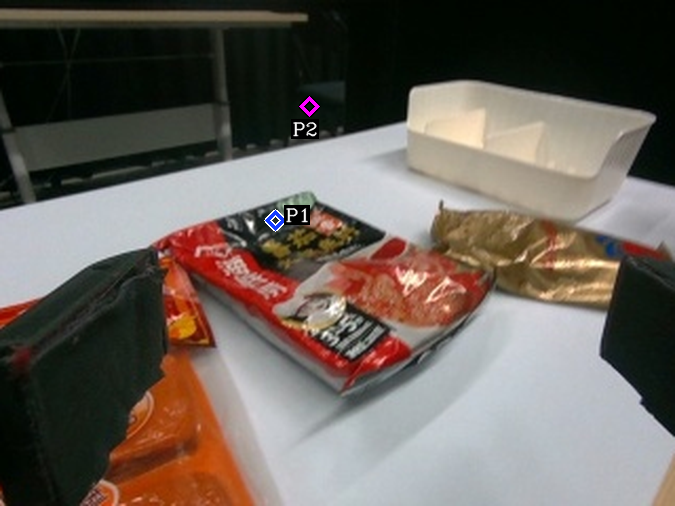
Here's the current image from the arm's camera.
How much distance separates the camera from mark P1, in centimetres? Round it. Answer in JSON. {"estimate_cm": 37}
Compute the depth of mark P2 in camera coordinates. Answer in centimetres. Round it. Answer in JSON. {"estimate_cm": 272}
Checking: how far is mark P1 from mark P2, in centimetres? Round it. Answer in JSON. {"estimate_cm": 250}
